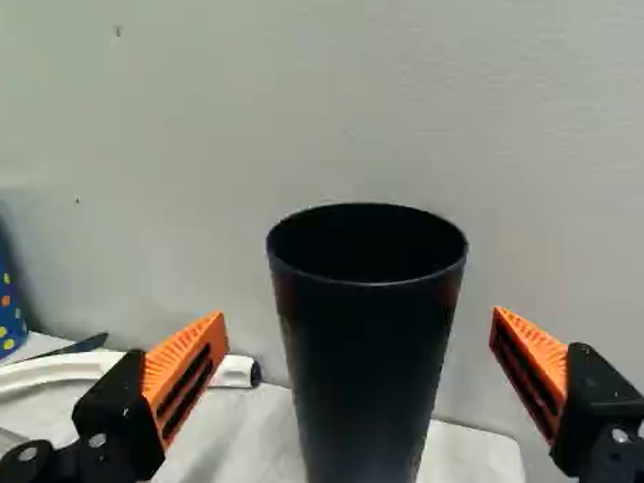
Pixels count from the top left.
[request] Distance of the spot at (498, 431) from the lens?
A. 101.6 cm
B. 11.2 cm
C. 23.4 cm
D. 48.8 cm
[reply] C
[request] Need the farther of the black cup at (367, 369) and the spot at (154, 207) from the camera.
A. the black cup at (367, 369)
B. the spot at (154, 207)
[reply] B
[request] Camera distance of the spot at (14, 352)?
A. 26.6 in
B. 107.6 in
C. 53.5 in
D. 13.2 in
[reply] D
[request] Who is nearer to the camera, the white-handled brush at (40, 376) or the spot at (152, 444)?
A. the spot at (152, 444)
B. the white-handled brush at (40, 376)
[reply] A
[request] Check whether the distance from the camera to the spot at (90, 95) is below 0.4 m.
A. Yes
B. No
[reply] A
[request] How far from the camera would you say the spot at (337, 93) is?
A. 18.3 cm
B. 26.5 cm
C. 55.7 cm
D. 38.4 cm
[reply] A
